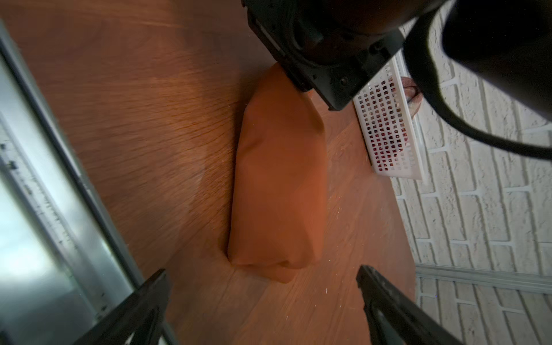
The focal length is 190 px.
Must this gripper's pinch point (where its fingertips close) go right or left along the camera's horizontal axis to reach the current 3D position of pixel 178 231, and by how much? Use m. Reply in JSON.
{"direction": "left", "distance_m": 0.064}

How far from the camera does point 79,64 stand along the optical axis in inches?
4.34

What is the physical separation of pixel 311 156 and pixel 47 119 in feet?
0.519

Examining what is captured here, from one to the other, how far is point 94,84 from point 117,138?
0.031m

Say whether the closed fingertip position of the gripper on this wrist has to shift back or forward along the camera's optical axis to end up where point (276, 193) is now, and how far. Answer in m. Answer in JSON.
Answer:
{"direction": "forward", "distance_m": 0.055}

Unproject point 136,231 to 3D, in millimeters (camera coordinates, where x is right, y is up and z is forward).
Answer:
(-80, -34, 117)

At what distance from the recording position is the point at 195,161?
152 millimetres

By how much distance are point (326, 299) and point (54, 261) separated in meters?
0.271

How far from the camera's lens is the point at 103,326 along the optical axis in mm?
62

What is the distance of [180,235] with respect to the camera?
135 millimetres

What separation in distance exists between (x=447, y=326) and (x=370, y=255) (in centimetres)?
38.7

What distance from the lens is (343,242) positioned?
326 millimetres

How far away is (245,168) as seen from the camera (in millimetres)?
158

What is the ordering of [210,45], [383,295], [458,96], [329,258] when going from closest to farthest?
[383,295] → [210,45] → [329,258] → [458,96]

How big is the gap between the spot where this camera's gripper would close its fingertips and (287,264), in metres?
0.056

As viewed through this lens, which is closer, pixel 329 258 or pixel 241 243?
pixel 241 243

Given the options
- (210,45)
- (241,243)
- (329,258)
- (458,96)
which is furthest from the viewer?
(458,96)

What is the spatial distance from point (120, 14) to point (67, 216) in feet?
0.410

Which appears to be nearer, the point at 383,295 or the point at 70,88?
the point at 383,295

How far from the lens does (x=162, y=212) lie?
12.9cm

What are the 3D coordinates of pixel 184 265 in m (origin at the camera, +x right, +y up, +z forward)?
(-0.059, -0.061, 0.134)

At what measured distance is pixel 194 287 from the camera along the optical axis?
136 mm

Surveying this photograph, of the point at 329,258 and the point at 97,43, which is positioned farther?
the point at 329,258

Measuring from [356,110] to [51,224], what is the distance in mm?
549

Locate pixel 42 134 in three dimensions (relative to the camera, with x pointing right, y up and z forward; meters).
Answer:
(-0.112, 0.017, 0.095)

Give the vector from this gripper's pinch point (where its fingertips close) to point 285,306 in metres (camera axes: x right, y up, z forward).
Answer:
(0.015, -0.079, 0.103)

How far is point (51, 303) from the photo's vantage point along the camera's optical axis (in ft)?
0.289
